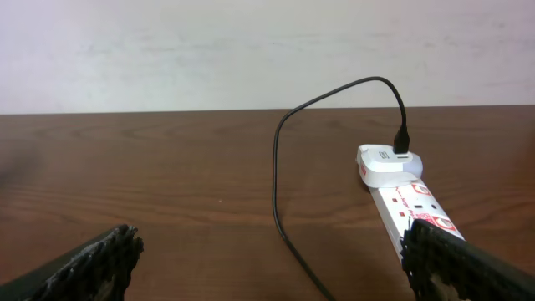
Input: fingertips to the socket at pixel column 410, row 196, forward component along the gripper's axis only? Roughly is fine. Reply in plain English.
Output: About 18 centimetres, forward only.
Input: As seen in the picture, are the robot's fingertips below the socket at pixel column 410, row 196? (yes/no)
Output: Yes.
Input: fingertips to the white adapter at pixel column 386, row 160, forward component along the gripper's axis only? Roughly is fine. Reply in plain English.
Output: About 22 centimetres, forward only.
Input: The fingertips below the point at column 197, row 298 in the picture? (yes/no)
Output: No.
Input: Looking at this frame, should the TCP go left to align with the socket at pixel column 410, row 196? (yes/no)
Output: No
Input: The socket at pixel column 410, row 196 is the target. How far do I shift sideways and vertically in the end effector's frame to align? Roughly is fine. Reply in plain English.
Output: You'd move 16 centimetres right and 10 centimetres down.
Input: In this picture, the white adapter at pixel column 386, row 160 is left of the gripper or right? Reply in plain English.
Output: Easy: right.
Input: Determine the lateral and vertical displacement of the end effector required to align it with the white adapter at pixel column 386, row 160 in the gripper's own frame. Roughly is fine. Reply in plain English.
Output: Go 14 centimetres right and 8 centimetres down.
